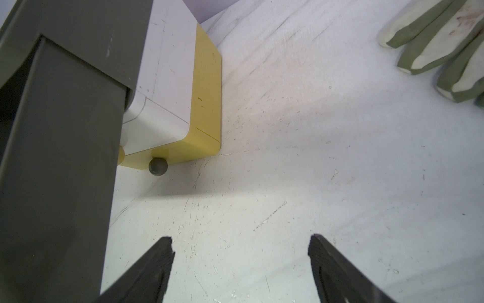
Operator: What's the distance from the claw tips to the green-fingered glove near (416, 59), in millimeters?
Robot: 247 mm away.
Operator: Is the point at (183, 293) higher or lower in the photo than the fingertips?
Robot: The point at (183, 293) is lower in the photo.
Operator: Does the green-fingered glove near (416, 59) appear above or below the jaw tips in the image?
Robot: The green-fingered glove near (416, 59) appears above the jaw tips in the image.
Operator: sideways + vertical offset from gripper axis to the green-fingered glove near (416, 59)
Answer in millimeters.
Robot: Move 186 mm to the right and 86 mm up.
